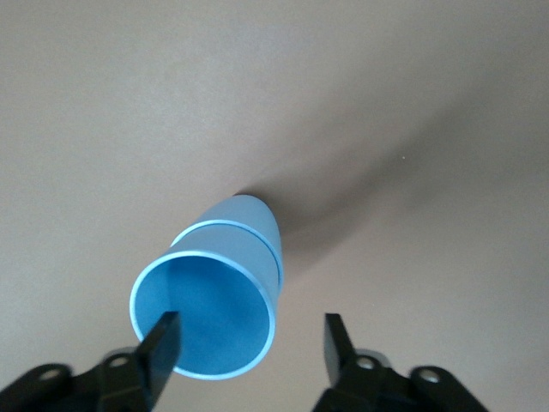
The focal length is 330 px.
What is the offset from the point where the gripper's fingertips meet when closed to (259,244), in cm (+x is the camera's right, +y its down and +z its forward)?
(0.0, -3.7, 4.1)

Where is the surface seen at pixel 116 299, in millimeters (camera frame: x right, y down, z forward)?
(-176, 101, 361)

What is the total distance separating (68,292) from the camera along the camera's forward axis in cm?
36.3

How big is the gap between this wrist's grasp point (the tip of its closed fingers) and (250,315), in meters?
0.055

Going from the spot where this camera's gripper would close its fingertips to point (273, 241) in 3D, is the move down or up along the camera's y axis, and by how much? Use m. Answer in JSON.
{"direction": "up", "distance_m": 0.036}

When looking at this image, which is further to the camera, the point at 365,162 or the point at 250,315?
the point at 365,162

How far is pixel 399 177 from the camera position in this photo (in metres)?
0.300

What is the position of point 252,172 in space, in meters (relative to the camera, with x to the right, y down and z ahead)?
(-0.022, -0.033, 0.308)

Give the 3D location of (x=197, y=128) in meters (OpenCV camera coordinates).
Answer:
(-0.071, -0.071, 0.299)

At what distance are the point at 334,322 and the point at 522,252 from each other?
27.2 cm

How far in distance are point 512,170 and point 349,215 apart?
0.484ft

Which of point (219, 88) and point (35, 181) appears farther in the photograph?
point (35, 181)

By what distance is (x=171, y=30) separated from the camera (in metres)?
0.275

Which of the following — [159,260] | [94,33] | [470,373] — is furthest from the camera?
[470,373]

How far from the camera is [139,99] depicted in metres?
0.294

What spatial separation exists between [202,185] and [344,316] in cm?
19.9

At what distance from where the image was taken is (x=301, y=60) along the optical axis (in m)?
0.276

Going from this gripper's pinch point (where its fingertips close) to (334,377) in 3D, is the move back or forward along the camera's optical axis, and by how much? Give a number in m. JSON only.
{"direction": "back", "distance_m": 0.038}

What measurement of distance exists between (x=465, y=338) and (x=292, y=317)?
18.3 cm

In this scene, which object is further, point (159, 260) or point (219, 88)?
point (219, 88)

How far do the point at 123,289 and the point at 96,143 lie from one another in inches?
6.16

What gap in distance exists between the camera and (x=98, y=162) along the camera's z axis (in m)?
0.314

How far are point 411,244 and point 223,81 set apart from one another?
229 mm

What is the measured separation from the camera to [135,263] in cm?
34.6

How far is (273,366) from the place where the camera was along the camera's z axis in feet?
1.230

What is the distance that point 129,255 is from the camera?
34.3 centimetres

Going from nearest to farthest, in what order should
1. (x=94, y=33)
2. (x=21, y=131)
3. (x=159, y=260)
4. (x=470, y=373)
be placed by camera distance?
(x=159, y=260), (x=94, y=33), (x=21, y=131), (x=470, y=373)
